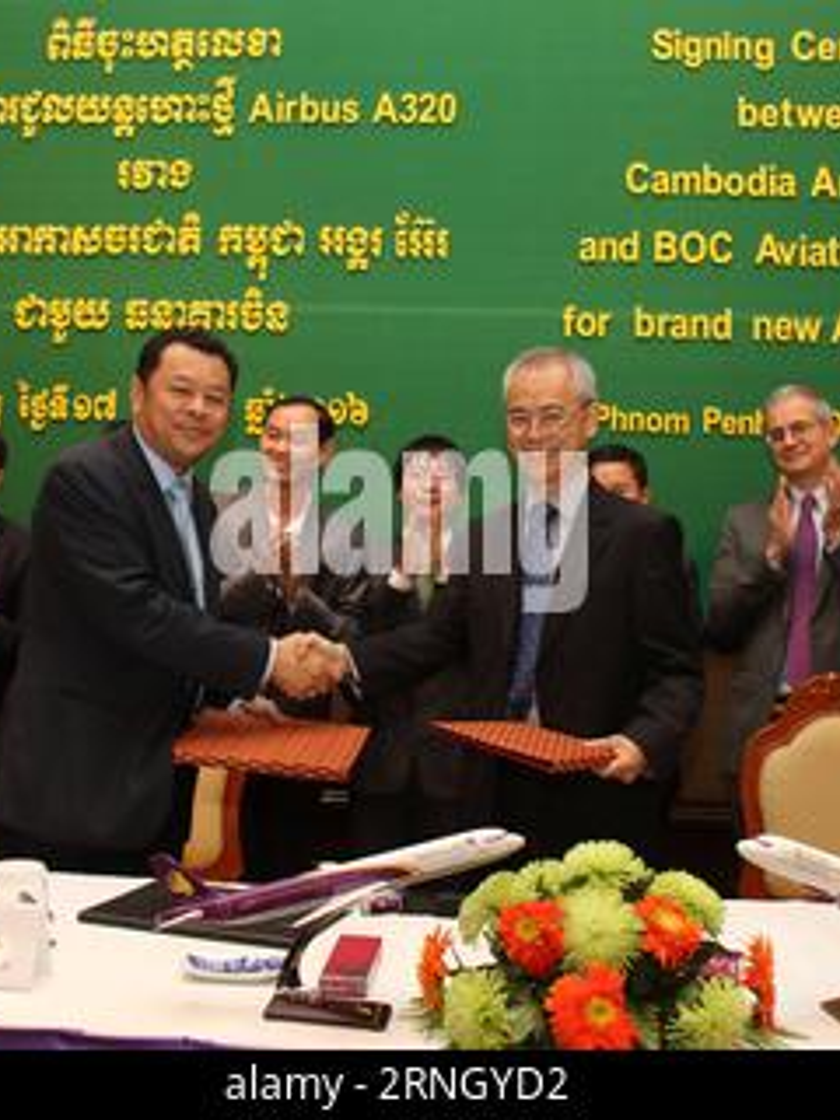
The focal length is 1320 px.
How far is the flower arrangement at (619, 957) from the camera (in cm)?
119.1
